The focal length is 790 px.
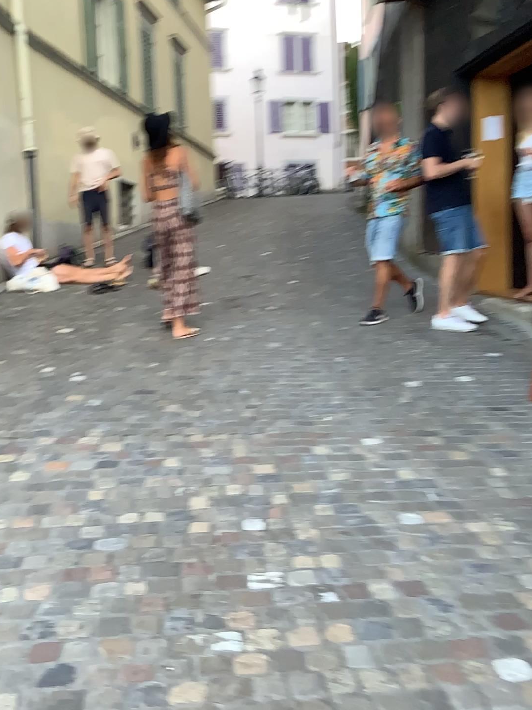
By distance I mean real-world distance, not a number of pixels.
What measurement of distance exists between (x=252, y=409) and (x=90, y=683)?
7.55 feet

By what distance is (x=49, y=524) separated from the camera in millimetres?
2945

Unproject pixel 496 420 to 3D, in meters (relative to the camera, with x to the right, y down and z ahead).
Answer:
(1.18, 0.33, 4.11)

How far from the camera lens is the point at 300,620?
7.86 feet

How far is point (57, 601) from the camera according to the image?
247 centimetres

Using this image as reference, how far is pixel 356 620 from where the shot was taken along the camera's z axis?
2396mm

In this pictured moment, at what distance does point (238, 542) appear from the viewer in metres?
2.84

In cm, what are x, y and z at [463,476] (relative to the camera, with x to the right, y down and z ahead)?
(83, 51, 340)

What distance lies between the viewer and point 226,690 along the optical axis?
2.10 meters

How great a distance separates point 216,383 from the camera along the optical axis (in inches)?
188

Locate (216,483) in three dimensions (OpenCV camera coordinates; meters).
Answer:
(-0.21, 0.54, 3.34)

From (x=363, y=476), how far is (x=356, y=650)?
46.9 inches

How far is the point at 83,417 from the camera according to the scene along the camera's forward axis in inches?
163

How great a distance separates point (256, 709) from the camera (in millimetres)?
2034

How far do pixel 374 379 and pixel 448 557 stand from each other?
2.18 metres
